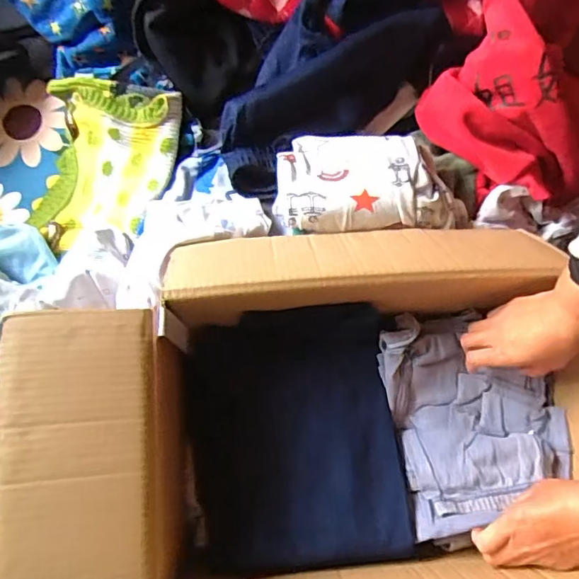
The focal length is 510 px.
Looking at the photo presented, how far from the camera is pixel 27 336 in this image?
1.541 ft

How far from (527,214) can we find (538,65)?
0.632 ft

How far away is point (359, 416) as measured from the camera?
0.598 m

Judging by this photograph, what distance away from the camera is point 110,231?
0.709 metres

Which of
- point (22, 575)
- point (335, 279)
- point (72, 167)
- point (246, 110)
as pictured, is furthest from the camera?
point (72, 167)

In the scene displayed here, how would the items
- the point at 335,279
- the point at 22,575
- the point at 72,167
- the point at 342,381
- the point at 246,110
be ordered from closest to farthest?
the point at 22,575 → the point at 335,279 → the point at 342,381 → the point at 246,110 → the point at 72,167

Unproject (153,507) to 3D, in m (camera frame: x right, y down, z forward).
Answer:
(-0.122, 0.196, 0.459)

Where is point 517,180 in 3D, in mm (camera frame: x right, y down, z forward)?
(288, -138, 646)

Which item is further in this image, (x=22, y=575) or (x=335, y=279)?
(x=335, y=279)

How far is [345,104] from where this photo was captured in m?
0.722

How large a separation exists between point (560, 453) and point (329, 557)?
28.8 centimetres

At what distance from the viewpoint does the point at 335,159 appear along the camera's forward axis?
2.103 ft

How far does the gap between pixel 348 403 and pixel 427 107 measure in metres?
0.408

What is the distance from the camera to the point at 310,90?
68.4 centimetres

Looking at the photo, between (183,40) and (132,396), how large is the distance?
0.485 meters

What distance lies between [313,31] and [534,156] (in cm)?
32.7

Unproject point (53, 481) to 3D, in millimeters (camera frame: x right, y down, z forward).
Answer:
(-201, 164, 436)

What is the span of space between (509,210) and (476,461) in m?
0.326

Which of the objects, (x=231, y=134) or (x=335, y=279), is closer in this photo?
(x=335, y=279)

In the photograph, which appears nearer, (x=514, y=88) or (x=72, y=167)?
(x=514, y=88)

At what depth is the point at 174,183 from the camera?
0.717 metres

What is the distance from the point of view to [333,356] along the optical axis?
0.620 meters

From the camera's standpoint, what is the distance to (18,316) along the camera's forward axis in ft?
1.553
